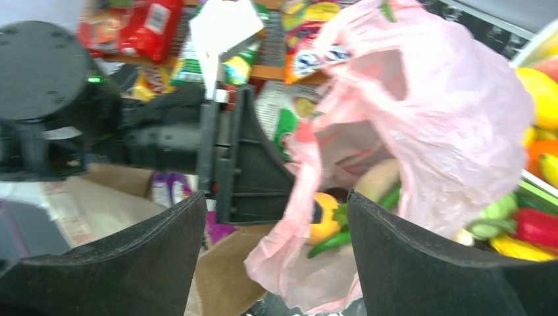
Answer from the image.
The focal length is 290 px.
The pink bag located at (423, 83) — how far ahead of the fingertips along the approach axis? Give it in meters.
Around 0.127 meters to go.

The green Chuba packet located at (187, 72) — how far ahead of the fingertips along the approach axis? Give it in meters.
Around 0.312 meters to go.

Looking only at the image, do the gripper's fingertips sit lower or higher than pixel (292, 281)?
The gripper's fingertips are higher in the image.

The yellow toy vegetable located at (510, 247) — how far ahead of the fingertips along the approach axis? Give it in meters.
Around 0.072 meters to go.

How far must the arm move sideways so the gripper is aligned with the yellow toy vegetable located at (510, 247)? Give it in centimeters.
Something like 31.9 centimeters to the right.

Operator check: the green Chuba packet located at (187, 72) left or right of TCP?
Left.

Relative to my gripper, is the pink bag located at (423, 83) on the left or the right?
Looks like right.

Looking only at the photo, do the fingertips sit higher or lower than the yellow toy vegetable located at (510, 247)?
The fingertips are higher in the photo.

